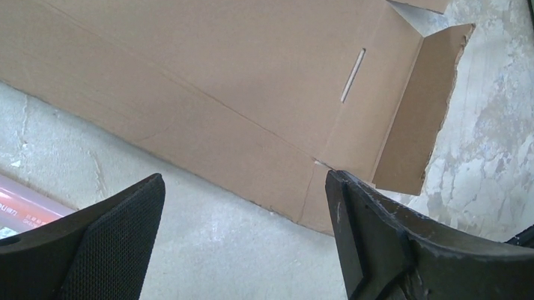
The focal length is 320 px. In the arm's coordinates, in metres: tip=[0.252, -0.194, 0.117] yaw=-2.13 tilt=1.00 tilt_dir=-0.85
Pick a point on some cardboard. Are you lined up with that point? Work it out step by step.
Cardboard: pixel (191, 41)
Going straight down, the gripper lands at: (199, 166)
Gap right in the image ≈ -0.010 m
Gap up in the image ≈ 0.095 m
Image right, in the arm's axes = (cos(yaw), sin(yaw)) = (cos(-2.13), sin(-2.13)) = (-0.531, -0.848)
Image up, in the arm's axes = (-sin(yaw), cos(yaw)) = (0.848, -0.531)
Move = gap right × image right + gap up × image up = -0.010 × (-0.531, -0.848) + 0.095 × (0.848, -0.531) = (0.086, -0.042) m
New position = tip + move = (0.252, -0.194) + (0.086, -0.042) = (0.338, -0.236) m
Length of the move = √(0.086² + (-0.042)²) = 0.096 m
Lined up (within 0.02 m)? 0.096 ≥ 0.02, so no
